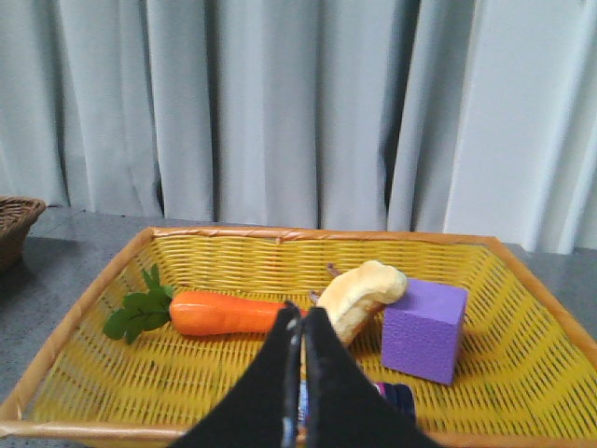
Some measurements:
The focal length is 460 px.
Q: Who's farther from the camera here, the brown wicker basket at (x=20, y=212) or the purple block?
A: the brown wicker basket
Q: Determine whether the purple block is narrower than 5 cm. Return a boolean.
A: false
Q: Tell me the distance between the purple block at (x=422, y=333) and the brown wicker basket at (x=20, y=212). [cm] Round it.
A: 50 cm
